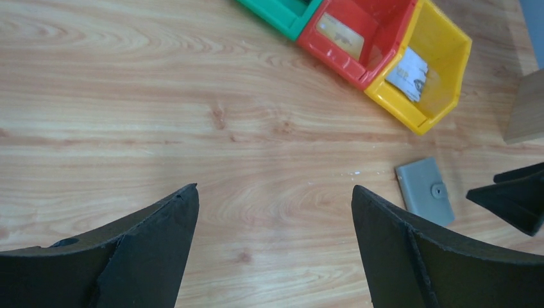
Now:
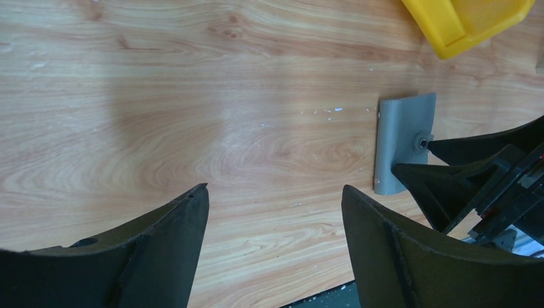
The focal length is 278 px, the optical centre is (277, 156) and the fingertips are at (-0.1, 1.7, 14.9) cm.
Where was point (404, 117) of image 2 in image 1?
[414, 176]
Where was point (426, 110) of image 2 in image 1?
[429, 169]
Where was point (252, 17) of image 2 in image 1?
[296, 122]
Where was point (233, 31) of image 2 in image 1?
[287, 130]
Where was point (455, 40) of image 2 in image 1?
[422, 122]
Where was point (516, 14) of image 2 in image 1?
[451, 102]
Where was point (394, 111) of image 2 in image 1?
[404, 172]
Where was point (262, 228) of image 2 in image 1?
[318, 260]
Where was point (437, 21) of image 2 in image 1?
[406, 113]
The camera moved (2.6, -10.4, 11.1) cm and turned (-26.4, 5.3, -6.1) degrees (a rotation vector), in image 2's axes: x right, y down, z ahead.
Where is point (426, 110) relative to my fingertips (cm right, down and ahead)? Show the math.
Match in image 1: (429, 169)
Lens distortion: small
Corrected for the turn = (429, 169) rotated by (26.4, -5.3, 6.1) degrees = (411, 53)
Shift in y = 53 − 110 = -57 px
Pixels from centre = 53 − 156 = -103 px
Depth = (focal length × move down − pixels from centre × move ahead) / shift = (278 × (-10.4) − (-103) × 11.1) / (-57) = (-2891.2 − (-1143.3)) / (-57) = -1747.9 / (-57) = 30.7 cm
Right of the camera ≈ 16.6 cm
Down from the camera ≈ -5.2 cm
From the fingertips = (right, down, depth) − fingertips = (16.6, -5.2, 30.7) − (-0.1, 1.7, 14.9) = (16.7, -6.9, 15.8) cm
Between the fingers? no
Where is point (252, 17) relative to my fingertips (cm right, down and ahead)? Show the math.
Match in image 1: (296, 122)
Lens distortion: small
Corrected for the turn = (296, 122) rotated by (26.4, -5.3, 6.1) degrees = (283, -25)
Shift in y = -25 − 17 = -42 px
Pixels from centre = -25 − 156 = -181 px
Depth = (focal length × move down − pixels from centre × move ahead) / shift = (278 × (-10.4) − (-181) × 11.1) / (-42) = (-2891.2 − (-2009.1)) / (-42) = -882.1 / (-42) = 21.0 cm
Right of the camera = (x − centre x) × depth / focal length = (252 − 277) × 21.0 / 278 = -1.9 cm
Down from the camera = (y − centre y) × depth / focal length = (17 − 156) × 21.0 / 278 = -10.5 cm
From the fingertips = (right, down, depth) − fingertips = (-1.9, -10.5, 21.0) − (-0.1, 1.7, 14.9) = (-1.8, -12.2, 6.1) cm
Between the fingers? no
